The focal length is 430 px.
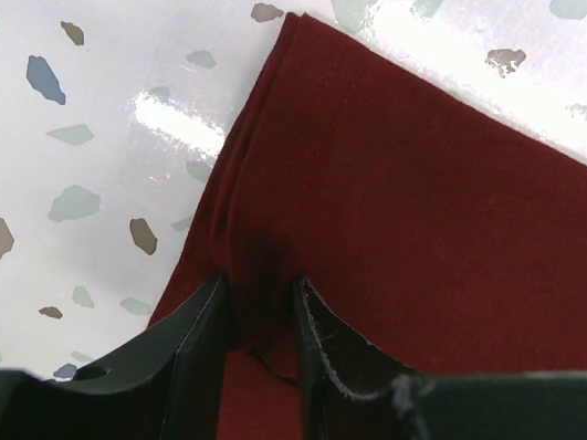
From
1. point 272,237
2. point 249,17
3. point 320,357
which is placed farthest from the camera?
point 272,237

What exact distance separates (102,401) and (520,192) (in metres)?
0.132

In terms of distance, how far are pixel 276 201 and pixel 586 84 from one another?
9.8 cm

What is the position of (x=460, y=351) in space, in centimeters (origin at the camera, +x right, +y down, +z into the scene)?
(6.0, 4.7, 15.7)

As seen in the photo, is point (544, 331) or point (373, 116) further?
point (544, 331)

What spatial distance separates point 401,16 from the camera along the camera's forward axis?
121 millimetres

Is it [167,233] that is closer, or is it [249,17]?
[249,17]

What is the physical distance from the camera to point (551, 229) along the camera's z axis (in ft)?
0.456

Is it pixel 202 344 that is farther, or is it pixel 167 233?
pixel 167 233

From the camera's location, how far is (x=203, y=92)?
13.0 centimetres

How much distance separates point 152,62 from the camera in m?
0.127

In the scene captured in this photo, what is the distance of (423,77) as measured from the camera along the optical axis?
0.414 feet

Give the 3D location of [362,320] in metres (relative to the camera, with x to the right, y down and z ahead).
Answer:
(0.024, 0.036, 0.155)

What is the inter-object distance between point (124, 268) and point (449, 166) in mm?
116

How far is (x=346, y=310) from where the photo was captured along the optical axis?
15.4 centimetres

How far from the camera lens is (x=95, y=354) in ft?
0.548

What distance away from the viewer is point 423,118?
13.0cm

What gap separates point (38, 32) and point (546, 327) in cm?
19.1

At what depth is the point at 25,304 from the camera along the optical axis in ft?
0.525

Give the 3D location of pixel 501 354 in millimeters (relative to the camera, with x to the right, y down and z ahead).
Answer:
(75, 48, 156)

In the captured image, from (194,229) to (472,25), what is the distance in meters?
0.104

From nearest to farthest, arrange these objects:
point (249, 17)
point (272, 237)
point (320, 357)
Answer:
1. point (320, 357)
2. point (249, 17)
3. point (272, 237)

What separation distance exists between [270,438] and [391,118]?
0.131 meters
